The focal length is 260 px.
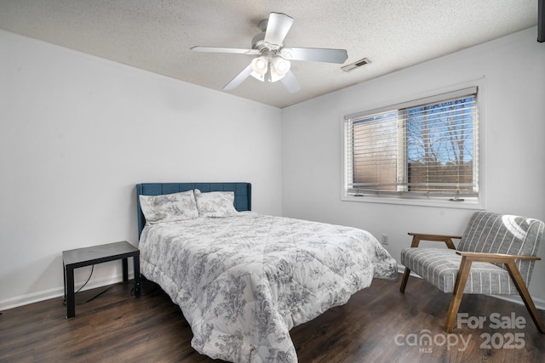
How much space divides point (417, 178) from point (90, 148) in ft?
12.5

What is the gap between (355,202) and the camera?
367 centimetres

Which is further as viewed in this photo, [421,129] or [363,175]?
[363,175]

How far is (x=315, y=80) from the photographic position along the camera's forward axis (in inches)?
136

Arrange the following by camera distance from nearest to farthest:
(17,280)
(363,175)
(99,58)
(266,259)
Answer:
(266,259), (17,280), (99,58), (363,175)

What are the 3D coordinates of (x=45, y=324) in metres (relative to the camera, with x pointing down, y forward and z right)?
(1.15, 2.06, -1.83)

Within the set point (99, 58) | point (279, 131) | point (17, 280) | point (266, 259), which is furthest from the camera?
point (279, 131)

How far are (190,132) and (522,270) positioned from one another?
3.78 metres

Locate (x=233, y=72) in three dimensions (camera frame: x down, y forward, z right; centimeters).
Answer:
(-136, 320, -48)

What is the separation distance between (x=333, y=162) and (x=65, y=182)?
3366mm

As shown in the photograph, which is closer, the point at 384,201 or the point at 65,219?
the point at 65,219

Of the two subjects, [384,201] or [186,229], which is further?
[384,201]

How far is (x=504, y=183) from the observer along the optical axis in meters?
2.48

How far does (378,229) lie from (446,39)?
2235 millimetres

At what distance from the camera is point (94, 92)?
111 inches

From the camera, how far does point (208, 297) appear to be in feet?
5.38

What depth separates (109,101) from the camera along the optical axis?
9.61 feet

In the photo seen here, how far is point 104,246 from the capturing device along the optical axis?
2777 millimetres

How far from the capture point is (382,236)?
3361 millimetres

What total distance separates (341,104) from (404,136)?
1.03 meters

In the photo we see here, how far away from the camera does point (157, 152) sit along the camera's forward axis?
10.8 ft

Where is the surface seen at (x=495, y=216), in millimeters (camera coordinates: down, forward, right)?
(321, 2348, 2045)

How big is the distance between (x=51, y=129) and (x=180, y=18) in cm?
174
